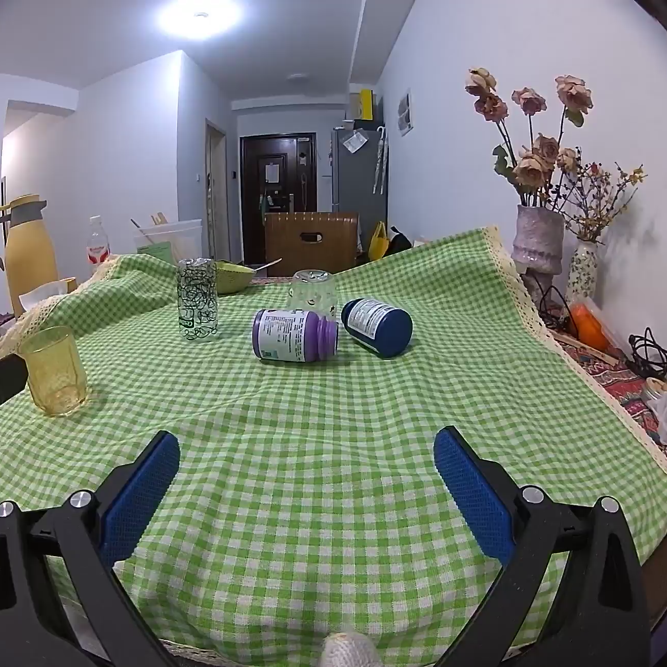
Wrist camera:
(1) What is the depth value of the blue bottle seen at [381, 327]? Reply in plain English.
Solution: The z-distance from the camera to the blue bottle seen at [381, 327] is 37.7 centimeters.
(2) I want to know how far the yellow cup is from the camera. Reply in plain English.
Solution: The yellow cup is at a depth of 25.8 centimeters.
(3) Estimate the purple bottle seen at [282, 334]'s real width, not how big it looks in the image. Reply in plain English.
Solution: The breadth of the purple bottle seen at [282, 334] is about 6.0 centimeters.
(4) Give the true size of the purple bottle seen at [282, 334] along its longest axis. Reply in plain English.
Solution: In real life, the purple bottle seen at [282, 334] is about 10.0 centimeters long.
(5) How far are the blue bottle seen at [381, 327] and the purple bottle seen at [282, 334] from each other? Reply in plain English.
Solution: The blue bottle seen at [381, 327] and the purple bottle seen at [282, 334] sit about 12.0 centimeters from each other.
(6) For this photo, is the yellow thermos jug or the purple bottle seen at [282, 334] closer to the camera? Reply in plain English.
Solution: When the yellow thermos jug and the purple bottle seen at [282, 334] are compared by distance to the camera, the closer is the purple bottle.
